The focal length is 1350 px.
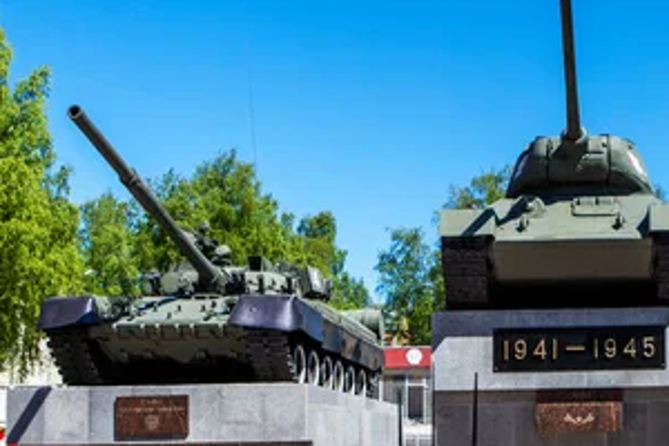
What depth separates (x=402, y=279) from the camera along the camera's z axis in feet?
256

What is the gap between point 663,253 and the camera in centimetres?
1581

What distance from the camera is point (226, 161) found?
65913 mm

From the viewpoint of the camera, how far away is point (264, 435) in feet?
58.3

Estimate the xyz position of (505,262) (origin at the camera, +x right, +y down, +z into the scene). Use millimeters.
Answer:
(2102, 481, 16598)

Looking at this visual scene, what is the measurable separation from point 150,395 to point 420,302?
5914 cm

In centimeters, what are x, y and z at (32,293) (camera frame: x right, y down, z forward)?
(-1036, 242, 4682)

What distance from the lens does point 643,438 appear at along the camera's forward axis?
52.7 feet

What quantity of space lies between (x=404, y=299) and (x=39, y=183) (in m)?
32.0

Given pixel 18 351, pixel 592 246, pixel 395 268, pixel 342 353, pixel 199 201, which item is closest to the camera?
pixel 592 246

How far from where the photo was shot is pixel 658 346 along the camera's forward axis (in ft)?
52.5

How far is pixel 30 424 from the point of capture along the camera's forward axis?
1868 cm

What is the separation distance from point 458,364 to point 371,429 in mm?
6177

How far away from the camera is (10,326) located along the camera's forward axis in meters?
47.5

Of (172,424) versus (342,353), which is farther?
(342,353)

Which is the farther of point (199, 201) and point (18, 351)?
point (199, 201)

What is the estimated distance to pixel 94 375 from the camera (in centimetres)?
1960

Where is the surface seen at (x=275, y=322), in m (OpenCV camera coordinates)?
(-0.78, 1.31, 17.82)

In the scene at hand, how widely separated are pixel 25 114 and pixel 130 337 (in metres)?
31.8

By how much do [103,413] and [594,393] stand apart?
21.8 feet

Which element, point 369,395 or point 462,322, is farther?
point 369,395

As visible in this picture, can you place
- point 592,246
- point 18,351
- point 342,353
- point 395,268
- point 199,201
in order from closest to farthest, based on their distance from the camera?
point 592,246 → point 342,353 → point 18,351 → point 199,201 → point 395,268

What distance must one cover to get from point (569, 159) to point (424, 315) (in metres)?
56.8
